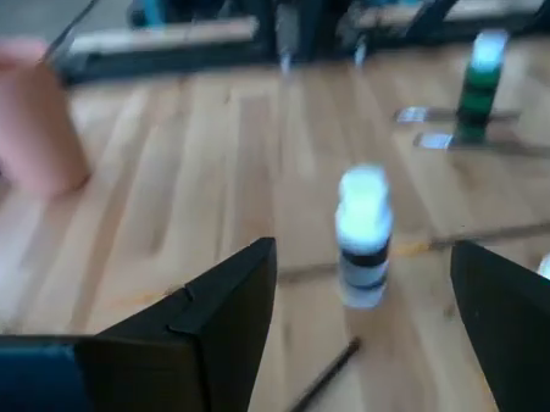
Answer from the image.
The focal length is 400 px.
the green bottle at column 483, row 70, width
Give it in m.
0.031 m.

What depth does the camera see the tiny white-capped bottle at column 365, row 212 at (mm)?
219 mm.

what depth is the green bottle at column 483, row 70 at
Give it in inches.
14.4 in.

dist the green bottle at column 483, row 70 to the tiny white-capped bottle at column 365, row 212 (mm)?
230 mm.

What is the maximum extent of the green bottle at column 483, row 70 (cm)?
10.8 cm.

